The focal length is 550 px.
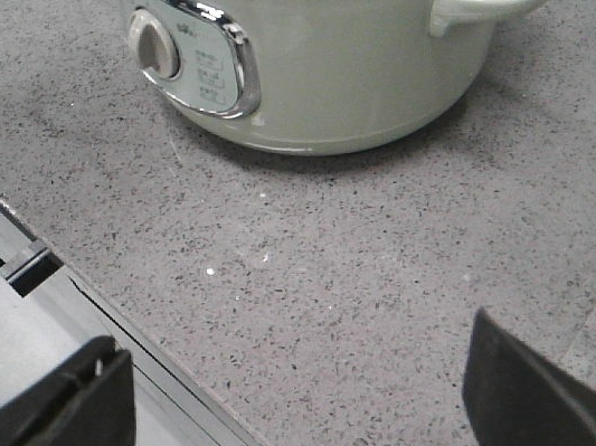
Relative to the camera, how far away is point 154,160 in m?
0.37

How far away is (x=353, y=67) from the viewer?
288 mm

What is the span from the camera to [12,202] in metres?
0.35

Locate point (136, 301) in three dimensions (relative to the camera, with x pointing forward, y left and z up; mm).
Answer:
(312, 92, -44)

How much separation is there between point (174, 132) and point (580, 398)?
1.126 feet

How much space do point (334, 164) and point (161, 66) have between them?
5.02 inches

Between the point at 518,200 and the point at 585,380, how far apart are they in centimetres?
11.5

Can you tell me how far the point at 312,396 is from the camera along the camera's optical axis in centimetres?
28.0

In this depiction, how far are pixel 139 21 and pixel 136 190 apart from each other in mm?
108

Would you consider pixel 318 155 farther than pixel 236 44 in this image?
Yes

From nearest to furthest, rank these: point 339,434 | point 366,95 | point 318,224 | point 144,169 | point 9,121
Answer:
point 339,434 < point 366,95 < point 318,224 < point 144,169 < point 9,121

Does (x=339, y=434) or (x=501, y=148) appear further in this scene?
(x=501, y=148)

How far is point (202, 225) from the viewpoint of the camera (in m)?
0.34

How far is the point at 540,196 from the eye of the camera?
0.35 m

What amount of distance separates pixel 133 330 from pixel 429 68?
221 millimetres

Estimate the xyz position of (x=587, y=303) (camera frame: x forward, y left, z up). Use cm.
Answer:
(30.8, -15.8, -4.4)

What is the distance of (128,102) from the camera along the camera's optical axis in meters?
0.41

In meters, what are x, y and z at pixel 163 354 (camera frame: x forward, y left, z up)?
(0.293, 0.072, -0.070)

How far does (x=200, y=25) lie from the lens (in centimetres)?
27.5

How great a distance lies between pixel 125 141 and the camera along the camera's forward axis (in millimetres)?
384

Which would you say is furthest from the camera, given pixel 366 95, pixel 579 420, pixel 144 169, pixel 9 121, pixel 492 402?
pixel 9 121

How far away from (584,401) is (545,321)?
239 millimetres

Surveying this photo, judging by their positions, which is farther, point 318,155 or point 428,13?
point 318,155
